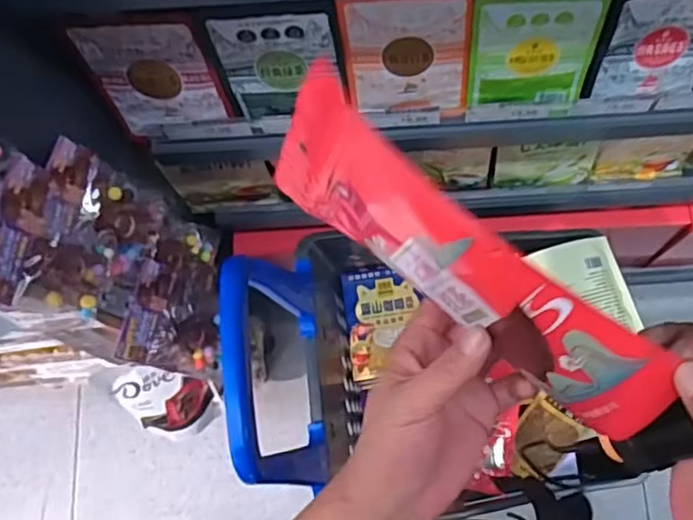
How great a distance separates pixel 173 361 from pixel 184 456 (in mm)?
617

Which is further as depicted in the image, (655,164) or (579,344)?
(655,164)

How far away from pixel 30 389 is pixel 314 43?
3.670 feet

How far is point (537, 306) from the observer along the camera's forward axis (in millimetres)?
290

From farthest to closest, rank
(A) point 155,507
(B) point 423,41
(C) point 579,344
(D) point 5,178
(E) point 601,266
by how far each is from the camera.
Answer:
1. (A) point 155,507
2. (E) point 601,266
3. (B) point 423,41
4. (D) point 5,178
5. (C) point 579,344

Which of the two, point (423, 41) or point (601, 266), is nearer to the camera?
point (423, 41)

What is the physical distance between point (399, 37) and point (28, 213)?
1.265 ft

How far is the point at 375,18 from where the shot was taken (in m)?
0.663

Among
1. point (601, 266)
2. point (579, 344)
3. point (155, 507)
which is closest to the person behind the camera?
point (579, 344)

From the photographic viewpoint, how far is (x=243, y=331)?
2.115 feet

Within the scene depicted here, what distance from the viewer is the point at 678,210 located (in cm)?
102.8

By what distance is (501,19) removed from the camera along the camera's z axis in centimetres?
64.5

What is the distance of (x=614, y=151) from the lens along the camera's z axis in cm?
91.3

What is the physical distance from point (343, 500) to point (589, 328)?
6.81 inches

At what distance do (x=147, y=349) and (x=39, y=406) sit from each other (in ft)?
2.581

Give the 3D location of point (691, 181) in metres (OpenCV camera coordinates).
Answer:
(0.528, -0.120, 0.950)

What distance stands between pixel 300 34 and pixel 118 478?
1.107m

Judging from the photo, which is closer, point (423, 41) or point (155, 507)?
point (423, 41)

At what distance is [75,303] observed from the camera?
68.3cm

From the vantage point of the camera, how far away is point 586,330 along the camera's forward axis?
0.936 feet

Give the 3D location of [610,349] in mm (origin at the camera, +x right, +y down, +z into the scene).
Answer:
(120, 40, 284)

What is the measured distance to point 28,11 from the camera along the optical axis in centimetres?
61.5

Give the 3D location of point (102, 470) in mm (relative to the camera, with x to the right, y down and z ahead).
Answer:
(-504, 442, 1437)
